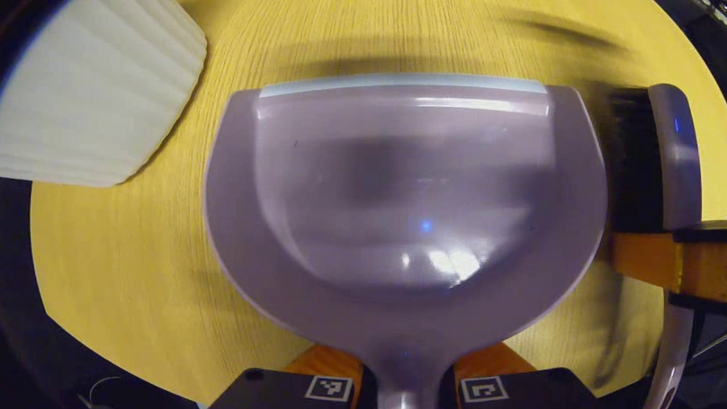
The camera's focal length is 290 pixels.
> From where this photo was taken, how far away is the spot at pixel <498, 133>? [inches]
5.1
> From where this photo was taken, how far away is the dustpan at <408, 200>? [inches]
5.4
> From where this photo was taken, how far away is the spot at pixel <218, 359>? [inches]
6.2
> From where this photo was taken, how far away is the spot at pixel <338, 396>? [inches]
2.6
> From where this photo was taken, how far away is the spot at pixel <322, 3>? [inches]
6.9
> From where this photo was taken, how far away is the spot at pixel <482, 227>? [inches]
5.1
